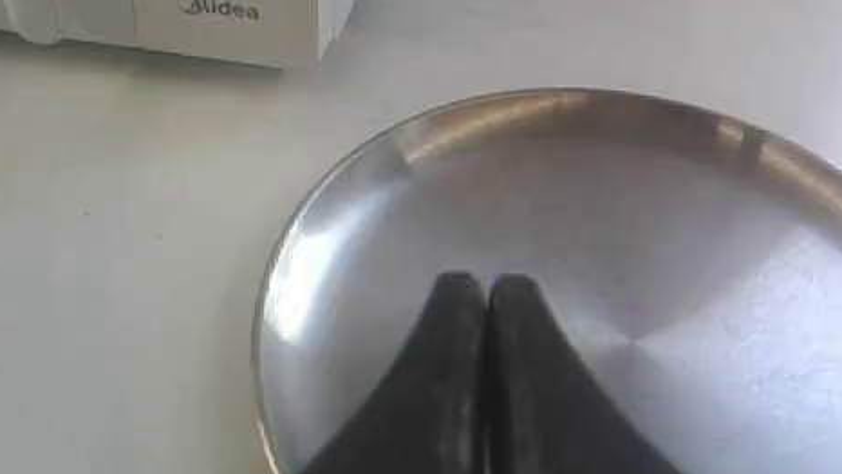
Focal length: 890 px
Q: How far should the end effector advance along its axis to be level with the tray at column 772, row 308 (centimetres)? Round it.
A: 18cm
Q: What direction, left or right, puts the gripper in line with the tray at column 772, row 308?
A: Right
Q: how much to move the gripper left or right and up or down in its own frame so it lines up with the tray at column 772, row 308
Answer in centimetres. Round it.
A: Right: 11cm and down: 11cm
